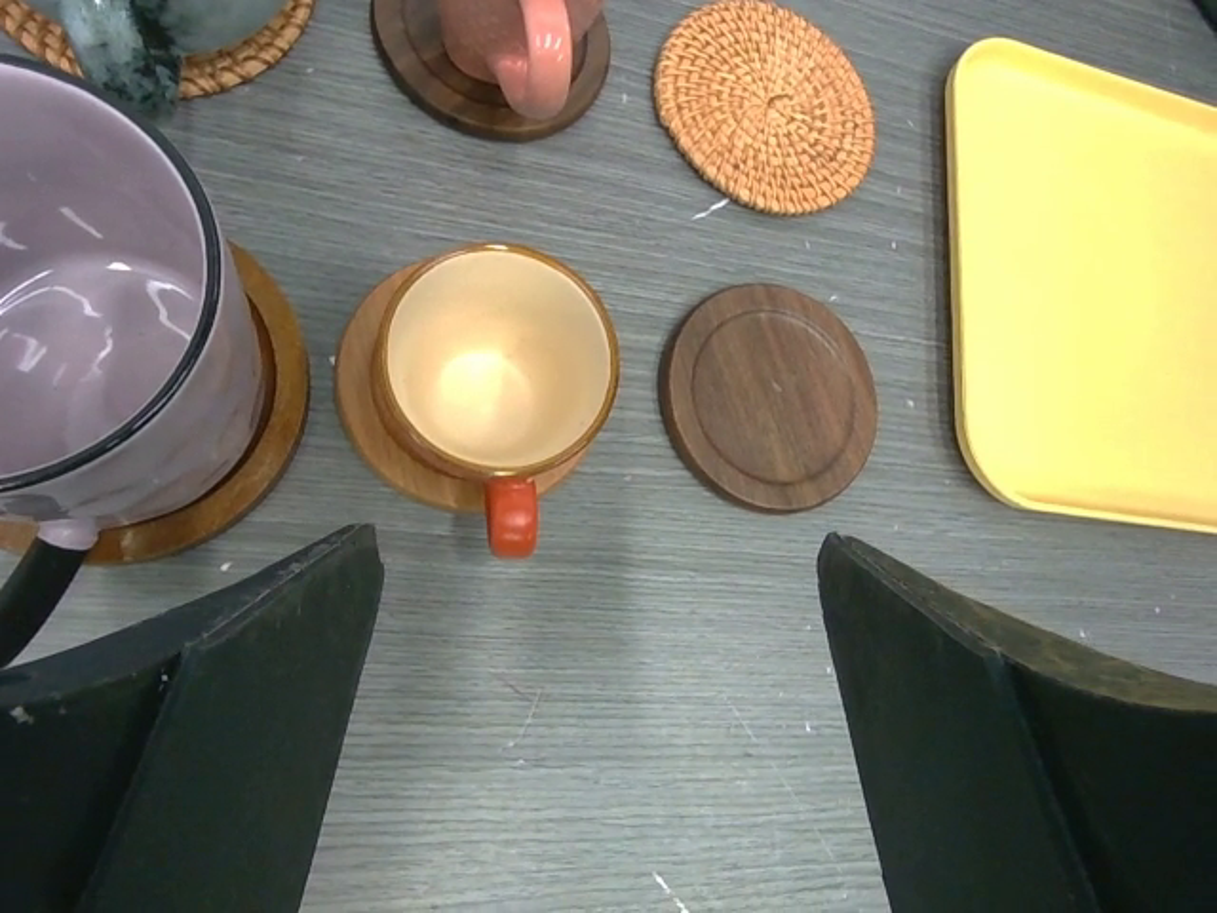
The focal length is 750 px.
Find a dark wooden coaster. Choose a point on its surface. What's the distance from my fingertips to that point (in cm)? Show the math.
Where the fingertips would meet: at (597, 544), depth ≈ 14.9 cm
Dark wooden coaster: at (769, 398), depth ≈ 28.2 cm
Forward = object depth - fingertip depth = 28.2 - 14.9 = 13.3 cm
Right of the fingertips ≈ 6.3 cm
Down from the fingertips ≈ -4.0 cm
Total distance = √(forward² + right² + down²) = √(13.3² + 6.3² + (-4.0)²) = 15.3 cm
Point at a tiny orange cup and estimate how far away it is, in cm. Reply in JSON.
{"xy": [499, 362], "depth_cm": 19.9}
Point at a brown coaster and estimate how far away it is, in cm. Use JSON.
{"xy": [267, 409], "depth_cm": 22.7}
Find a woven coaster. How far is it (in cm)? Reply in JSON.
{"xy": [765, 103], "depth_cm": 30.7}
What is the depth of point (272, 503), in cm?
23.2
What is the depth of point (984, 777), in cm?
8.4
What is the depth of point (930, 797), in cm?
9.8
